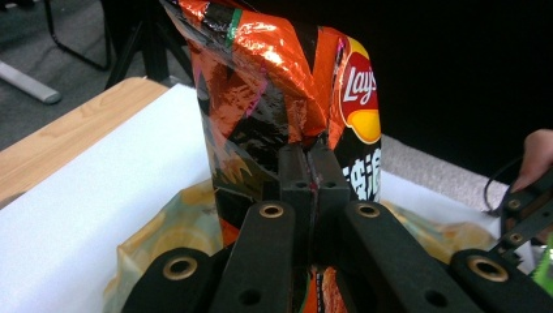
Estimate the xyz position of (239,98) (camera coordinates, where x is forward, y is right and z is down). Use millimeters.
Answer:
(111, -15, -23)

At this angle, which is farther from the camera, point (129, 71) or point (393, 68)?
point (129, 71)

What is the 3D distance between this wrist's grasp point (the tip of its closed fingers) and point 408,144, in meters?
1.222

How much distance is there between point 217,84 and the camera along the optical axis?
0.113m

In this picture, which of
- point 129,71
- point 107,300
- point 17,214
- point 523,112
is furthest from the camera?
point 129,71

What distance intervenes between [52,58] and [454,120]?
185.7 centimetres

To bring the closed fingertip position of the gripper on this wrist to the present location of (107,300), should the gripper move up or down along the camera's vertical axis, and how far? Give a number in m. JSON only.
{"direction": "down", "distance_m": 0.106}

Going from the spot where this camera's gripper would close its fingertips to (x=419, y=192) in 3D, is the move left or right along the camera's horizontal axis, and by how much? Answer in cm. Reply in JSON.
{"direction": "right", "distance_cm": 17.0}

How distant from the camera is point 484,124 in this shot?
39.85 inches

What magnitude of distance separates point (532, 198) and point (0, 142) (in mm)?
1458

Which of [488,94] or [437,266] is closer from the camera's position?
[437,266]

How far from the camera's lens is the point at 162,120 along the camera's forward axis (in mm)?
364

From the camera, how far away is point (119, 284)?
0.746 ft

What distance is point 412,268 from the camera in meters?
0.054

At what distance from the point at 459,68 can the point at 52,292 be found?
113.5 cm

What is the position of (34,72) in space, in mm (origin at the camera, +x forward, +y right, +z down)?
(1317, -1134, -397)

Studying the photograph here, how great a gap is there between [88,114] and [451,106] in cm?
110.5

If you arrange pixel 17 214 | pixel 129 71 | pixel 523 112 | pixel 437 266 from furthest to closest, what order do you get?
pixel 129 71 → pixel 523 112 → pixel 17 214 → pixel 437 266

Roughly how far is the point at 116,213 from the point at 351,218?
10.52 inches

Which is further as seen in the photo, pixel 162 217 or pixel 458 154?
pixel 458 154

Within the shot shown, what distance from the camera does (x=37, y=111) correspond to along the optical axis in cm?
116.1

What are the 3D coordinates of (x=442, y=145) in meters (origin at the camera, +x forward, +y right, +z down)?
(1.135, 0.669, -0.047)

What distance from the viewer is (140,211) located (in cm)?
27.6

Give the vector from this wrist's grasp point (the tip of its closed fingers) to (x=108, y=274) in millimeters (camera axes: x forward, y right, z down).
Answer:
(121, -149, 91)

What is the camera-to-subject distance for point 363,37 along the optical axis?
1.008 metres

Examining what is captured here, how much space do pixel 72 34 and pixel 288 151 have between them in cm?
198.9

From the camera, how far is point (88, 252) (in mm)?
243
